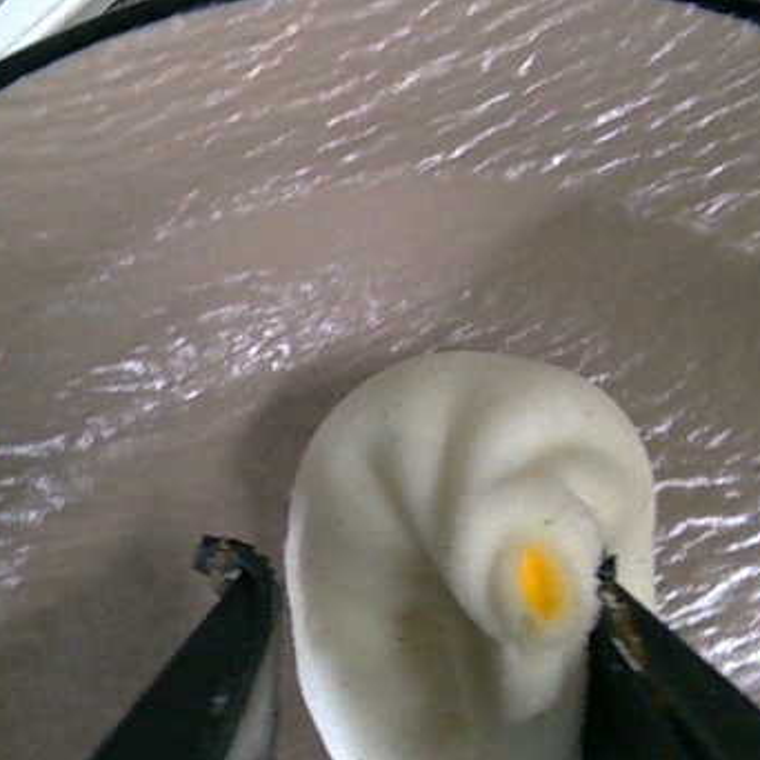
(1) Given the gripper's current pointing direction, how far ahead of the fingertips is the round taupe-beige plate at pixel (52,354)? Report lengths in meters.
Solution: approx. 0.032 m
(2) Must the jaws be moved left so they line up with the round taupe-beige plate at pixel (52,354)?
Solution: yep
